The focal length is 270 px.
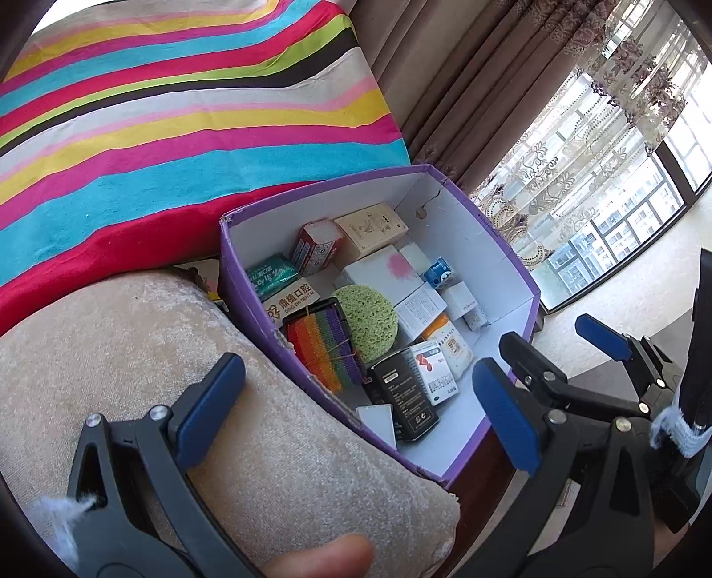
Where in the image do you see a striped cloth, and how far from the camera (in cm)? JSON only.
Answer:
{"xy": [156, 125], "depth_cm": 19.5}

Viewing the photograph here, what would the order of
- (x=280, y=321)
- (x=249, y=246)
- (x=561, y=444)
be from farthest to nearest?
(x=280, y=321) → (x=249, y=246) → (x=561, y=444)

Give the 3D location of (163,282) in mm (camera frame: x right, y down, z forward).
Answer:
(-122, 3, 140)

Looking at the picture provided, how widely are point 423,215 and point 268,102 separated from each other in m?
0.280

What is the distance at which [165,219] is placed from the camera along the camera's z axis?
5.96 inches

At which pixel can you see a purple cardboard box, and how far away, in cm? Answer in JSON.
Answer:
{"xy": [239, 285], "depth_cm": 16.5}

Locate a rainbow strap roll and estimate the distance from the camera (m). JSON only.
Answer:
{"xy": [323, 351], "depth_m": 0.226}

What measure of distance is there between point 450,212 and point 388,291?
16.4 centimetres

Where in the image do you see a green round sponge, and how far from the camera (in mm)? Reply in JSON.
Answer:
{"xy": [367, 321], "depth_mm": 266}

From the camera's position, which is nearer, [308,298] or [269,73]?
[308,298]

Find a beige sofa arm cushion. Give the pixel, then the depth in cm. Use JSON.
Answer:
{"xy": [134, 356], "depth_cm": 7.8}

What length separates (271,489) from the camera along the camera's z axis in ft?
0.241

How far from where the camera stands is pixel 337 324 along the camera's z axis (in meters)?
0.234

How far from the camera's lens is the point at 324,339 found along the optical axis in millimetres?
230

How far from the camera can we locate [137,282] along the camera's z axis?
4.96 inches

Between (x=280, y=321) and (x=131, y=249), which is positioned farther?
(x=280, y=321)

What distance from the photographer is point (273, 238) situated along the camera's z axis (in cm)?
24.7

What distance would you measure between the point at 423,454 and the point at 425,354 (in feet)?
0.351

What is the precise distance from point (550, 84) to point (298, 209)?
34.37 inches

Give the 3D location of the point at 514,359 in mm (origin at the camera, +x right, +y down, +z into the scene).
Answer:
(89, 46, 133)

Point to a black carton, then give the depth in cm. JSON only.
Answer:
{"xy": [405, 396], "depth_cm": 23.9}

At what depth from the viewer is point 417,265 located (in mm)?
351

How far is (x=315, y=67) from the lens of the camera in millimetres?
338
